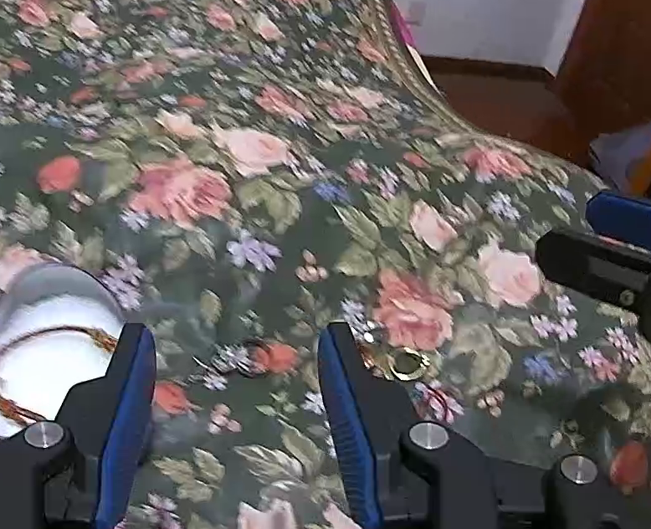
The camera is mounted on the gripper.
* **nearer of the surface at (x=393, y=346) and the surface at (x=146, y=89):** surface at (x=393, y=346)
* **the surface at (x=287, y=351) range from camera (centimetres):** 26.5
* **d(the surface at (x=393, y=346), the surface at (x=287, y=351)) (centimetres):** 6.1
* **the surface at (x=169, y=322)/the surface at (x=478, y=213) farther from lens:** surface at (x=478, y=213)
